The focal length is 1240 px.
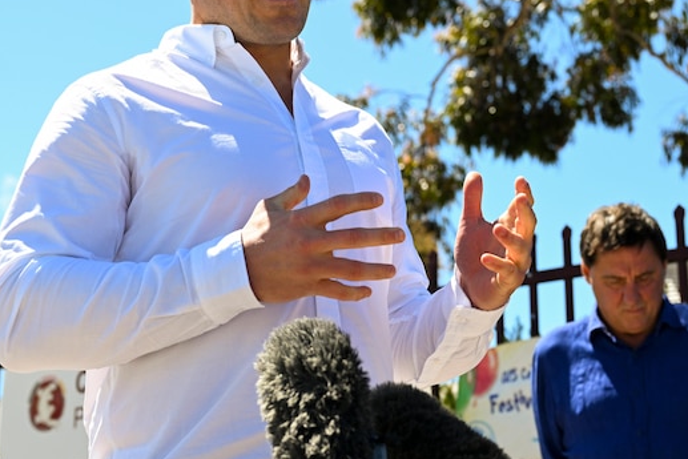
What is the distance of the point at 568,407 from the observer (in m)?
4.61

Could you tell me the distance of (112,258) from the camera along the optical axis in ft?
6.98

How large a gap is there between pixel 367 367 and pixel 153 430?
1.31 feet

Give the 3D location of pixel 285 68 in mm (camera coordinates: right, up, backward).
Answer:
(-118, 324, -2483)

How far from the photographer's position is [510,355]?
595cm

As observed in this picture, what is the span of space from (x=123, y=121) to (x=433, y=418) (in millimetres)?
943

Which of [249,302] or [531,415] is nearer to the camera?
[249,302]

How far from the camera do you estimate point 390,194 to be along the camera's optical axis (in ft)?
8.04

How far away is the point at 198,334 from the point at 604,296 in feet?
9.70

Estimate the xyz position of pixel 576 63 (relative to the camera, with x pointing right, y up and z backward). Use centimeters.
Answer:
(281, 202, -1518)

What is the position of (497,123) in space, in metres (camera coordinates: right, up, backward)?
(1.78, 1.24, -14.56)

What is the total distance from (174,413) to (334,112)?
775mm

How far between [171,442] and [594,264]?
10.1 feet

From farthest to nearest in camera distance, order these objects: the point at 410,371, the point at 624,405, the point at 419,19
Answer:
the point at 419,19, the point at 624,405, the point at 410,371

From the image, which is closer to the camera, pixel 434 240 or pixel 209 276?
pixel 209 276

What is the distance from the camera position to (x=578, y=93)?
15008mm

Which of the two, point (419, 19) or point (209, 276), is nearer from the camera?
point (209, 276)

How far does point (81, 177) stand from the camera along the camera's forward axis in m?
2.09

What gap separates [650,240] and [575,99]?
1047 cm

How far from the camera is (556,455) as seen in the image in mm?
4658

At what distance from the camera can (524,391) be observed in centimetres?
583

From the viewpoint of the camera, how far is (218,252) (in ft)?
6.09

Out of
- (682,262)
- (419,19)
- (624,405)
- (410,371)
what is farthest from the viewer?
(419,19)
